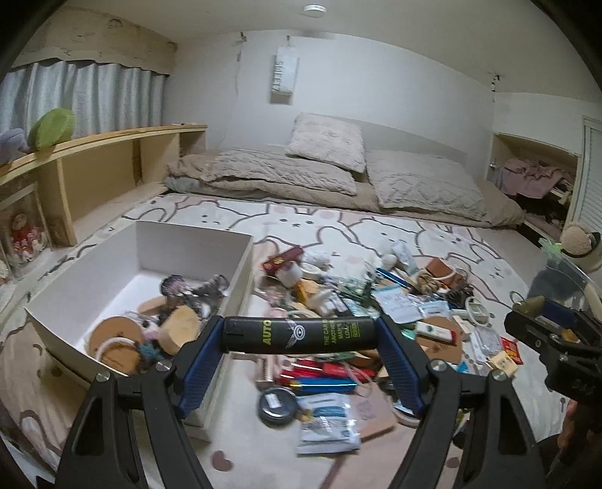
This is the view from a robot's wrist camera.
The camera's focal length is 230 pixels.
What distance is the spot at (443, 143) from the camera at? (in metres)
Roughly 1.151 metres.

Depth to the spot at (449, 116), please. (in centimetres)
Its depth is about 105.1 centimetres.

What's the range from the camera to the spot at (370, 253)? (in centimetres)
Maybe 60.8 centimetres.

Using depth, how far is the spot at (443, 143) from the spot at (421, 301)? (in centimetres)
Somewhere around 132.1 centimetres.

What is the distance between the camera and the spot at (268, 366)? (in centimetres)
I'd say 27.8 centimetres.

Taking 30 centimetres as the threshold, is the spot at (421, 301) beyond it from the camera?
yes

